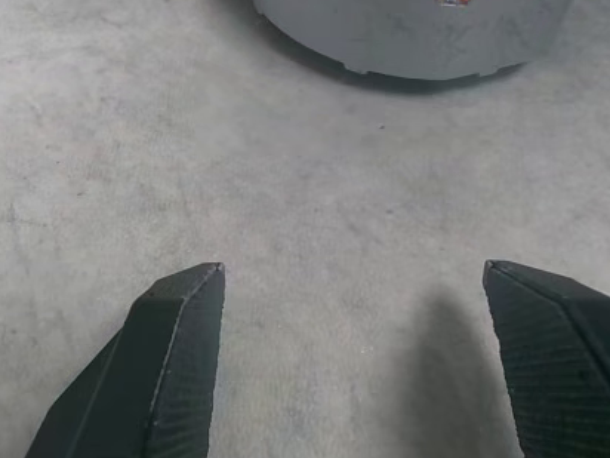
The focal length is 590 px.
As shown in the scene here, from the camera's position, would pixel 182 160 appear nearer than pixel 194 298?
No

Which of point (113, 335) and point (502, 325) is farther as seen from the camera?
point (502, 325)

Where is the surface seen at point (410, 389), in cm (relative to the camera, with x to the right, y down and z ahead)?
(1.5, 2.3, 8.3)

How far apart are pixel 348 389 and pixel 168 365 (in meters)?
0.028

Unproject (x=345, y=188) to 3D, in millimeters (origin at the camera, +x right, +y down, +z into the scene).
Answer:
(7, -7, 109)

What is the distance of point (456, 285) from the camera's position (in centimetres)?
9.5

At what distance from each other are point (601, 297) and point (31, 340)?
81 millimetres

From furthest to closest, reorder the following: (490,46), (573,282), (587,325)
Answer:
1. (490,46)
2. (573,282)
3. (587,325)

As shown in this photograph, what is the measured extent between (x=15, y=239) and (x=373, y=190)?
2.48 inches

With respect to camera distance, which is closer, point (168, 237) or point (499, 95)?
point (168, 237)

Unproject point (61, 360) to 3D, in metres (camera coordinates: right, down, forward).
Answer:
(-0.034, 0.018, 0.079)

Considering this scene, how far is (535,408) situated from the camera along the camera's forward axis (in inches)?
3.33

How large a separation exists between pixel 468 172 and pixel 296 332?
0.050 m

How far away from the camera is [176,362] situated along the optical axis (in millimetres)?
72

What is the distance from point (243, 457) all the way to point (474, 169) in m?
0.071

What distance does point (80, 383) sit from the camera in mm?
69

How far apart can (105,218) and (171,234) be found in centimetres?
1.2

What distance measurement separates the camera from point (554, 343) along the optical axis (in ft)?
0.256

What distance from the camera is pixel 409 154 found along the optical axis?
0.116 metres

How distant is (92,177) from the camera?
106 mm

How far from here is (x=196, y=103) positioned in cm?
12.0

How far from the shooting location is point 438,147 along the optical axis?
4.67 inches

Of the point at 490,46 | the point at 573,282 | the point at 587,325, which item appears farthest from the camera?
the point at 490,46
